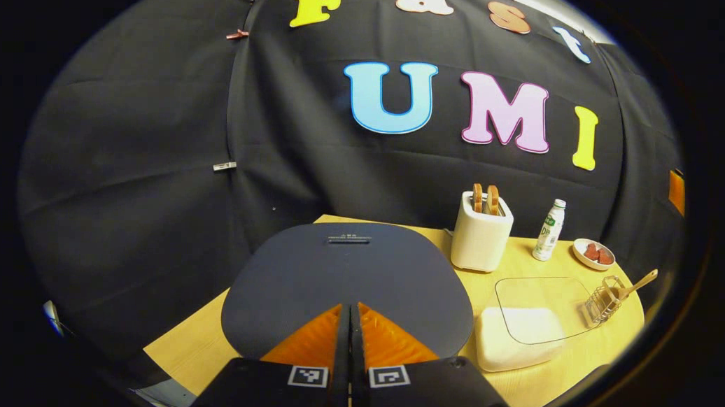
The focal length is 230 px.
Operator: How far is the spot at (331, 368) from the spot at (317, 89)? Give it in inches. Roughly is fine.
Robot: around 33 inches
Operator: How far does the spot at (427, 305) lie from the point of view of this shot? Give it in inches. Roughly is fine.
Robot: around 6 inches
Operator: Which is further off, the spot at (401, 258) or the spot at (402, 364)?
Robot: the spot at (401, 258)
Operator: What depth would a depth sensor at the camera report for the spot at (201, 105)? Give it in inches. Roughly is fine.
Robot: around 23 inches
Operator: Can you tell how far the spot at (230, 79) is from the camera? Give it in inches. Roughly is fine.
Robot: around 27 inches
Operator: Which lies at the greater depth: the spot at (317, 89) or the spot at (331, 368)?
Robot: the spot at (317, 89)
